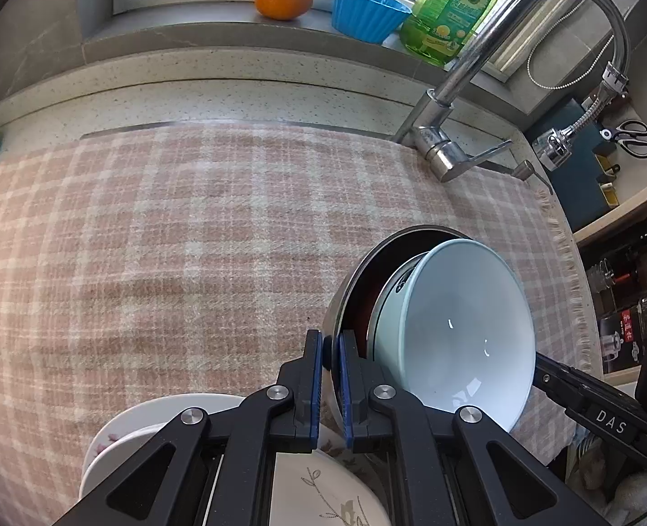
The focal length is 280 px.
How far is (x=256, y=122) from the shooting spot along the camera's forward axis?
0.282 metres

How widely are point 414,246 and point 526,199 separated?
0.361m

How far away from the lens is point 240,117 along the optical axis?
11.20 inches

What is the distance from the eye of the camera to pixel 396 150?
28.2 cm

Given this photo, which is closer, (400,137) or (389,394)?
(389,394)

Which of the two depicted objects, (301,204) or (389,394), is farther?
(301,204)

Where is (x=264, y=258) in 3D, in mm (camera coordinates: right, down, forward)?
(-42, -3, 193)

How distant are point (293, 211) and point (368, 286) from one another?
107 millimetres

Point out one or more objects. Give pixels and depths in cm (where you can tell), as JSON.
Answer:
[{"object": "pale blue bowl", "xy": [463, 332], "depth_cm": 14.3}, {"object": "white plates", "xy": [336, 508]}, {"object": "checked cloth", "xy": [178, 246], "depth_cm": 17.9}]

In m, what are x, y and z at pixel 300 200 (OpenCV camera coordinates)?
(-0.019, -0.051, 0.222)

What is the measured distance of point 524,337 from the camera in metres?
0.134

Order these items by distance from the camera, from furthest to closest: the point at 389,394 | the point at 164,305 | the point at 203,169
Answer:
1. the point at 203,169
2. the point at 164,305
3. the point at 389,394

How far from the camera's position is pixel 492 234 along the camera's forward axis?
28.6cm

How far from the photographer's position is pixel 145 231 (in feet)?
0.573

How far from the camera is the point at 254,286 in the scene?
0.184m

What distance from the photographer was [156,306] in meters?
0.160

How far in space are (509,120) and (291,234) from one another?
0.546m

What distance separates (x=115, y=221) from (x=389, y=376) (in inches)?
8.36
